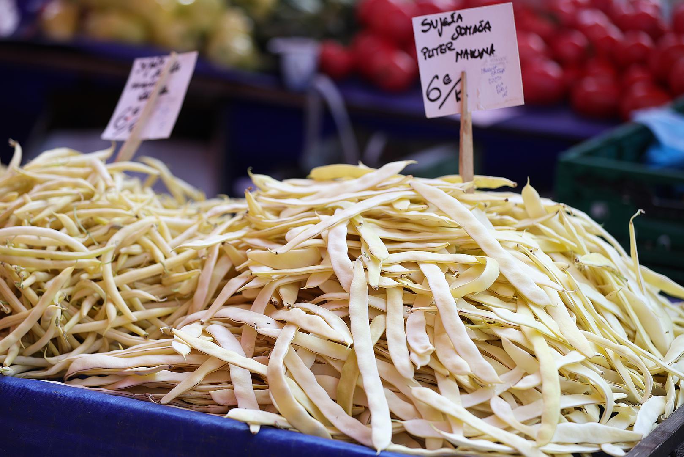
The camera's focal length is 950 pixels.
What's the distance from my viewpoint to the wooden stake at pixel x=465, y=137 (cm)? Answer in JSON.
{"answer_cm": 102.1}

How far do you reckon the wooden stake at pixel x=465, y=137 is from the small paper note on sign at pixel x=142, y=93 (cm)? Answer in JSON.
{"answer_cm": 41.1}

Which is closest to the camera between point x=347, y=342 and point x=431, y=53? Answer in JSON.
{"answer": "point x=347, y=342"}

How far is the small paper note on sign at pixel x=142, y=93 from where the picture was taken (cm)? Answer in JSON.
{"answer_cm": 116.8}

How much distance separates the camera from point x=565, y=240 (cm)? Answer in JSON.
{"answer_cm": 97.1}

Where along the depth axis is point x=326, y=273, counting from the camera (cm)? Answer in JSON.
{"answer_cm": 92.0}

